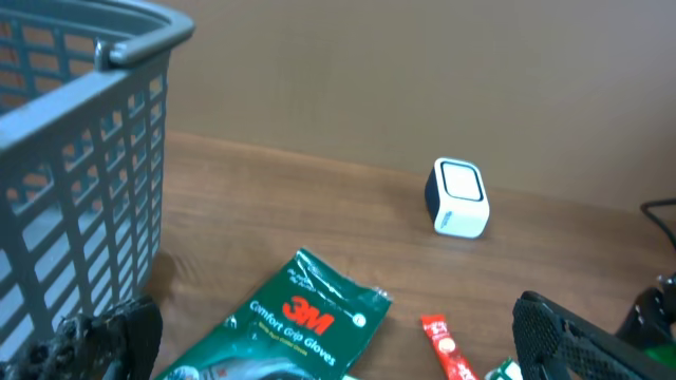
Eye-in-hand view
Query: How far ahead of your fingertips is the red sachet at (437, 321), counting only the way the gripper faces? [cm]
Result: Close to 23.8 centimetres.
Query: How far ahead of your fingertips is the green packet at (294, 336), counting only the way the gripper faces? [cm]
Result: Close to 17.9 centimetres.
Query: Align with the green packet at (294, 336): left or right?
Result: For the green packet at (294, 336), it's left.
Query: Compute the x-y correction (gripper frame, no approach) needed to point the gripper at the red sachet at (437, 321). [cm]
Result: To line the gripper up with the red sachet at (437, 321) in its own frame, it should move 12.2 centimetres to the right and 25.9 centimetres down.
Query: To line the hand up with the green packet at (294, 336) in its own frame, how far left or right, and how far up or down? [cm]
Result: It's 4.6 centimetres to the left and 21.6 centimetres down in the gripper's frame.
